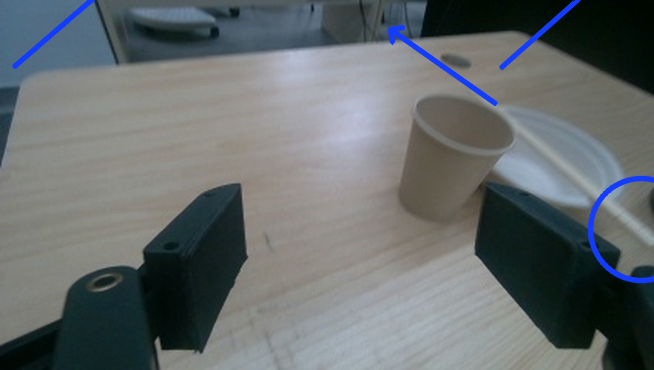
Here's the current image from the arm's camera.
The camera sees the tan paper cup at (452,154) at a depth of 21.5 centimetres.
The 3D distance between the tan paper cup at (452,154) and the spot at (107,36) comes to 150.5 centimetres.
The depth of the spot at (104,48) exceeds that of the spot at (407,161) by 103.8 centimetres.
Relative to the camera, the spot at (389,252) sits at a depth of 25.2 centimetres.
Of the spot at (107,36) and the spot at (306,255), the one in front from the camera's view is the spot at (306,255).
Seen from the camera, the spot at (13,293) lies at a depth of 19.9 centimetres.
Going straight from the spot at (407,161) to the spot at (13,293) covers 26.8 centimetres.
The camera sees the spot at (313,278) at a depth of 23.0 centimetres.
